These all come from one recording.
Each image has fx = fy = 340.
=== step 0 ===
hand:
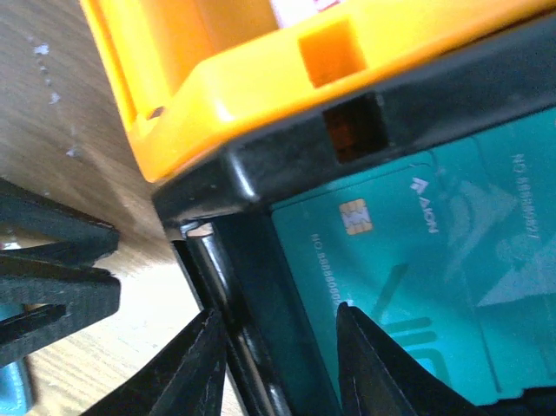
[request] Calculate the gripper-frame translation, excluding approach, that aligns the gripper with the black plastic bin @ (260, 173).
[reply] Left: 0.00 m, up: 0.06 m
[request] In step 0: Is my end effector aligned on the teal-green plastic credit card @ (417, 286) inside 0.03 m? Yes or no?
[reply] No
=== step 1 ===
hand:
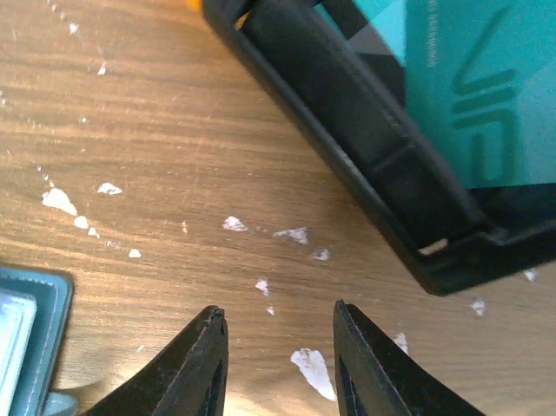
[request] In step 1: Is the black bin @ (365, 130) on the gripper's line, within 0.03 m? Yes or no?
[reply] No
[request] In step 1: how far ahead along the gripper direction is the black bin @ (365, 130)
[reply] 0.03 m
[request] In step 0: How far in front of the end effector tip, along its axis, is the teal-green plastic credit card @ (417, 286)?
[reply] 0.02 m
